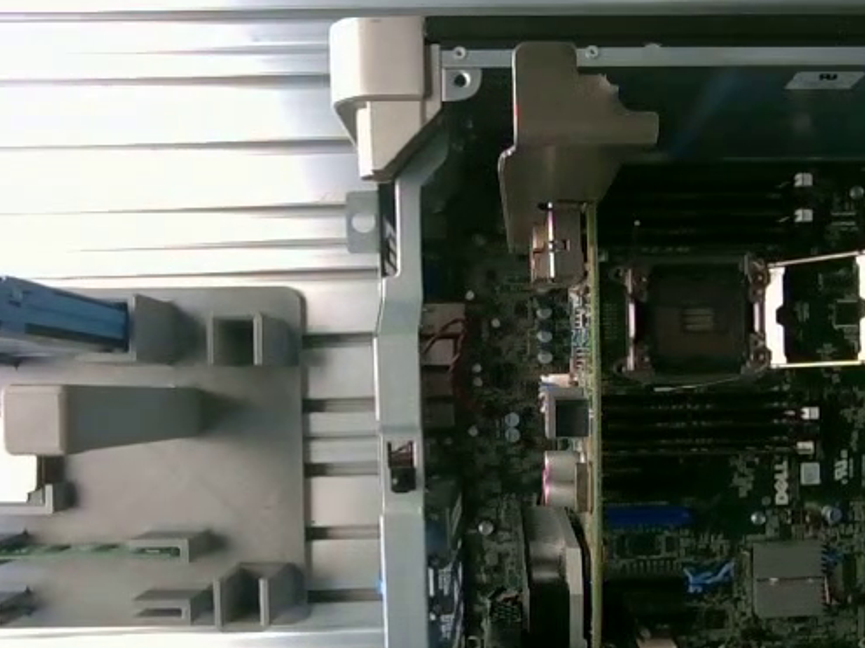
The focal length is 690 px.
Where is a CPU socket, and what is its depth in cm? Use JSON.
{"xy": [712, 320], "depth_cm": 41.0}
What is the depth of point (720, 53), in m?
0.261
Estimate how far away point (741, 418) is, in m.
0.412
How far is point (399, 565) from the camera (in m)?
0.261
